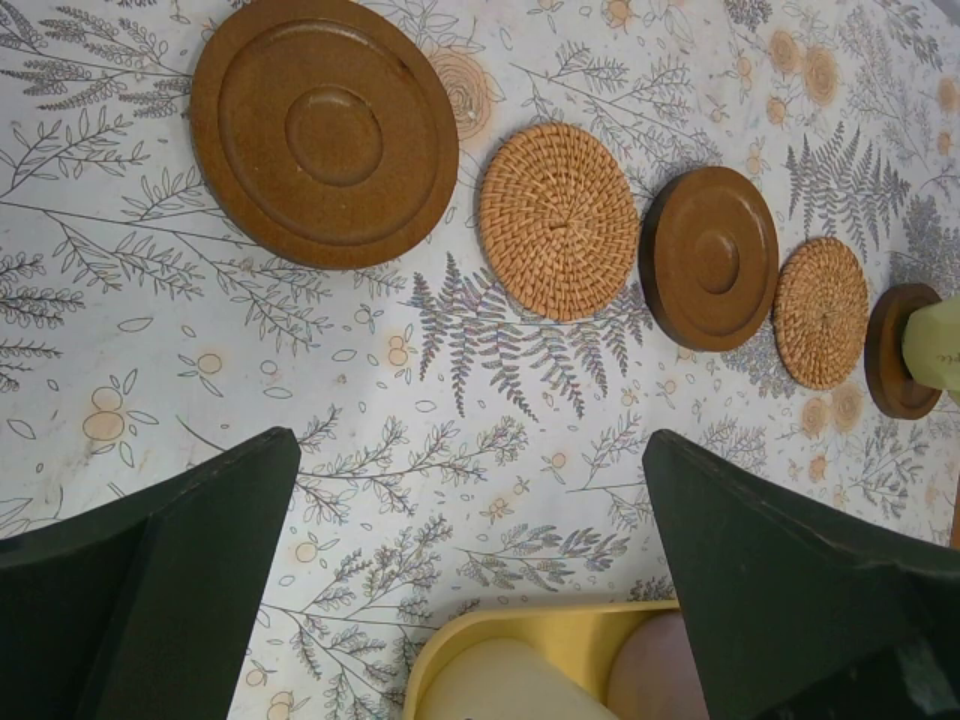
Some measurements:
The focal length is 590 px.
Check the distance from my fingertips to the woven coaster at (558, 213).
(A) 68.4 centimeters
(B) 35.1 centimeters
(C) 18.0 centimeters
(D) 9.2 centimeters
C
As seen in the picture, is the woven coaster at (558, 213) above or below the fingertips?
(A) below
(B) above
B
